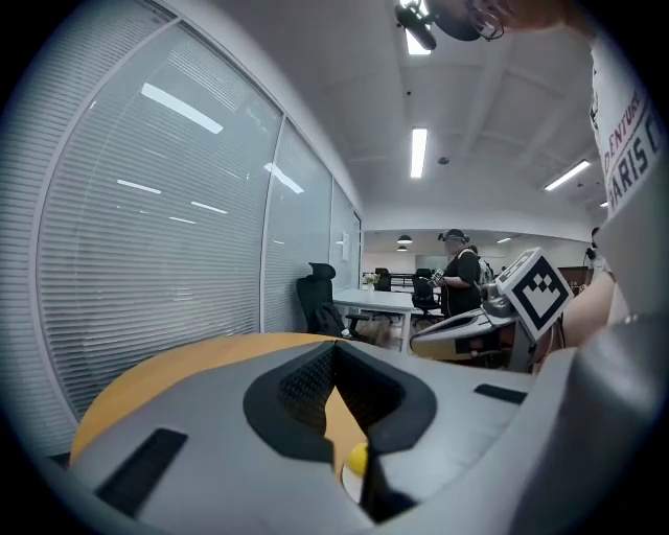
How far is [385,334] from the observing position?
103.09 inches

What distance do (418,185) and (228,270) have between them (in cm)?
444.2

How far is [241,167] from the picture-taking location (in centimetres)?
77.4

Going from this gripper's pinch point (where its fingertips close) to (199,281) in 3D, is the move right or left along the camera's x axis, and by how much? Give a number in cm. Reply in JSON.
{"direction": "left", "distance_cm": 63.9}

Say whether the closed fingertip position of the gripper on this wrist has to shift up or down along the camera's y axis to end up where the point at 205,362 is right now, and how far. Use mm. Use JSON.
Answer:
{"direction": "down", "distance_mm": 311}

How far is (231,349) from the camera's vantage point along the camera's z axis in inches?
22.42

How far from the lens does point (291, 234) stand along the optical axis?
1272 millimetres

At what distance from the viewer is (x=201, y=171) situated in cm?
55.8

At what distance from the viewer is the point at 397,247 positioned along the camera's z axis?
5129 mm

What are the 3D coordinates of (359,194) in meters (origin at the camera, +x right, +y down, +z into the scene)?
(0.609, -1.687, 3.593)

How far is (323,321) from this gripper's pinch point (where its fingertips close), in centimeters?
120.3

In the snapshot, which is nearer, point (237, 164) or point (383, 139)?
point (237, 164)

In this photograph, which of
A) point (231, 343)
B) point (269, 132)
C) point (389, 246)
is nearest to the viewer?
point (231, 343)

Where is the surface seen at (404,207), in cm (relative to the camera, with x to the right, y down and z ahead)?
(180.6, -147.9, 373.5)

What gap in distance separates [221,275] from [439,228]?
4.283 metres

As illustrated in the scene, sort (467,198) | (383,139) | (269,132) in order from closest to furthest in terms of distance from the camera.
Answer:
(269,132)
(383,139)
(467,198)

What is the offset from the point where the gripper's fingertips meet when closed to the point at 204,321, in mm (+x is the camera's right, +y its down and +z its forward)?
(-639, 224, 509)

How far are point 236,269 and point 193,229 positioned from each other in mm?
315

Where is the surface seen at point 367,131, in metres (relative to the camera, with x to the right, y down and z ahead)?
(0.620, -2.468, 2.363)

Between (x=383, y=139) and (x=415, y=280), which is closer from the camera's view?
(x=383, y=139)

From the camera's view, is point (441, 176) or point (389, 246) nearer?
point (441, 176)

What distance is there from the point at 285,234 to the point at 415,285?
10.097ft

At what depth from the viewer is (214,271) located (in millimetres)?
684

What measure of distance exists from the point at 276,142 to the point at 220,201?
2.343 feet

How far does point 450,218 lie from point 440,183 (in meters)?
0.981

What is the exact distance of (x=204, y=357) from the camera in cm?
46.1

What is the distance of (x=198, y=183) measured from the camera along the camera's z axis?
55.6cm
